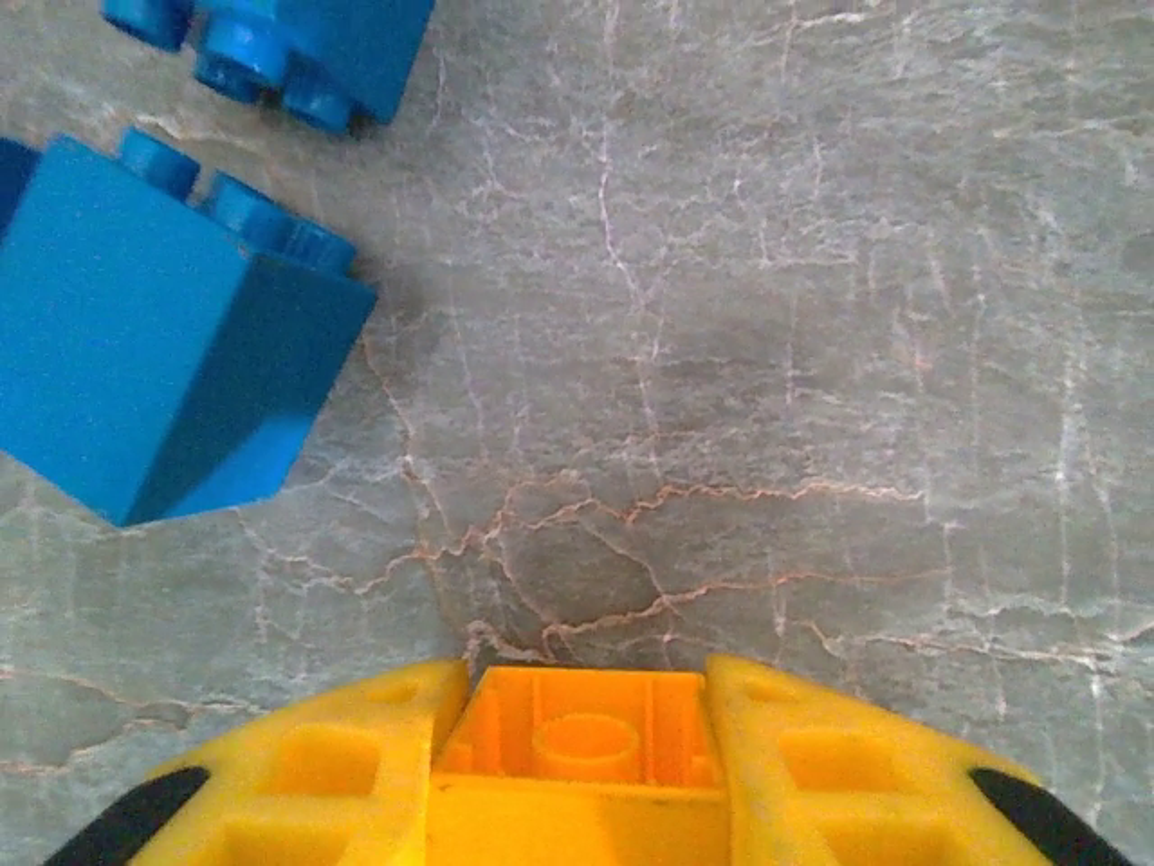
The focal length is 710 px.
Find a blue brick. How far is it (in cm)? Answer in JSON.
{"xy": [177, 334], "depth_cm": 8.3}
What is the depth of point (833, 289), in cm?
10.0
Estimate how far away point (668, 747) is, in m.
0.088
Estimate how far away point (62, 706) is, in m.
0.124
